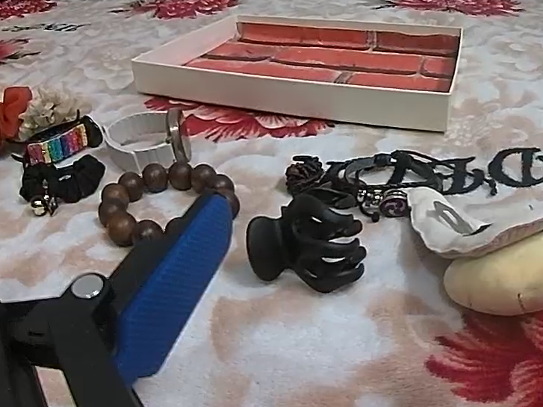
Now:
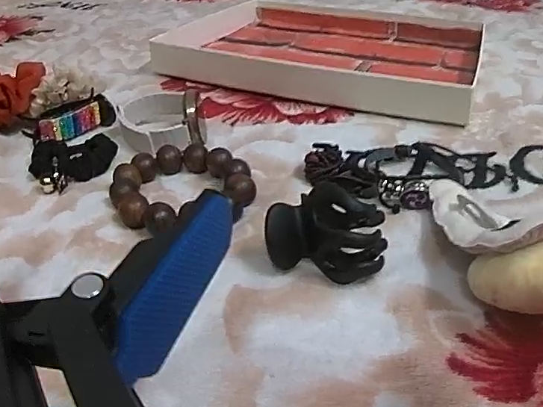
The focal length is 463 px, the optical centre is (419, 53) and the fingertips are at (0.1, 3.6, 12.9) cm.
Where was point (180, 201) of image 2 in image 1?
[166, 217]
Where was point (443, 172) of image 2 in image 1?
[421, 179]
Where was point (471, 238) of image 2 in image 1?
[446, 244]
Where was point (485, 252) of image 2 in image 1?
[458, 256]
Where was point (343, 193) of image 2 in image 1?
[320, 204]
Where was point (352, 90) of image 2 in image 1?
[332, 102]
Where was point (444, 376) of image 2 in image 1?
[423, 378]
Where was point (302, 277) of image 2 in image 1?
[285, 286]
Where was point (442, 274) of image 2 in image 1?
[421, 279]
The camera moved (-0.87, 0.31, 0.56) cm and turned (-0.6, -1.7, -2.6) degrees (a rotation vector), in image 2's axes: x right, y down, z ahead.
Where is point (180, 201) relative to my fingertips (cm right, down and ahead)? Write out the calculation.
Same point in image 1: (166, 217)
Lens distortion: too large to triangulate
Depth by eye ~ 24.0 cm
Right of the camera ~ -14.3 cm
Down from the camera ~ 8.8 cm
Offset = (right, down, depth) - fingertips = (-14.3, 8.8, 24.0) - (0.1, 3.6, 12.9) = (-14.4, 5.2, 11.1) cm
Is that point where the fingertips would close? no
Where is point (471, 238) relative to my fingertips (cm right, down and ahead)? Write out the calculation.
Same point in image 1: (446, 244)
Lens distortion: too large to triangulate
Depth by eye ~ 19.4 cm
Right of the camera ~ 2.3 cm
Down from the camera ~ 8.3 cm
Offset = (right, down, depth) - fingertips = (2.3, 8.3, 19.4) - (0.1, 3.6, 12.9) = (2.2, 4.7, 6.5) cm
Is that point where the fingertips would close? no
